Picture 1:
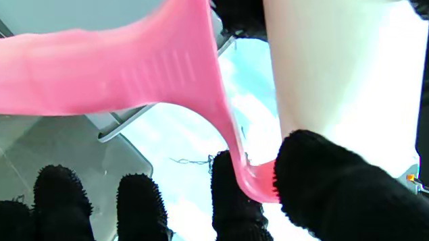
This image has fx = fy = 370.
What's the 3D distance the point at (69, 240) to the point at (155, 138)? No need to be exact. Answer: 482mm
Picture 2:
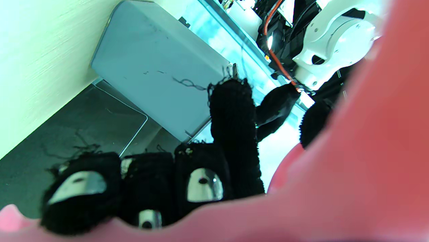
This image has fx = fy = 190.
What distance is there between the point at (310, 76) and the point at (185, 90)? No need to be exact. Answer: 256mm
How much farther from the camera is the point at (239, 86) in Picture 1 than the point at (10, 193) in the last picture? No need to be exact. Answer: 429mm
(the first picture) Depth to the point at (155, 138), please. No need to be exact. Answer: 575mm
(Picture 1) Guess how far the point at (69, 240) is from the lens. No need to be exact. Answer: 96mm
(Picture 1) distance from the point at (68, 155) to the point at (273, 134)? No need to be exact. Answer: 408mm
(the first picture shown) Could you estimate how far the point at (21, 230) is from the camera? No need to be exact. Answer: 97mm
